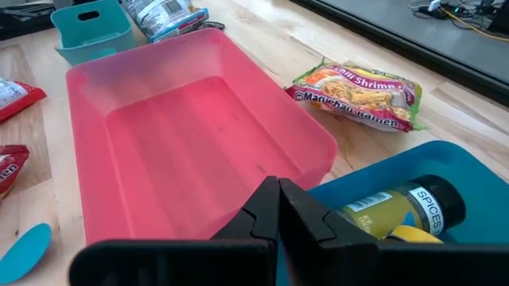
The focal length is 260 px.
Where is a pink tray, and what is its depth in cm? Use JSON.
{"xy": [189, 126], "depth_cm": 31.8}
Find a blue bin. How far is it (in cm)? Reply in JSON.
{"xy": [92, 24], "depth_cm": 44.8}
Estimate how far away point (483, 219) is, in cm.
18.7
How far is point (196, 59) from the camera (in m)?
0.36
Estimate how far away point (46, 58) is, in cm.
44.0
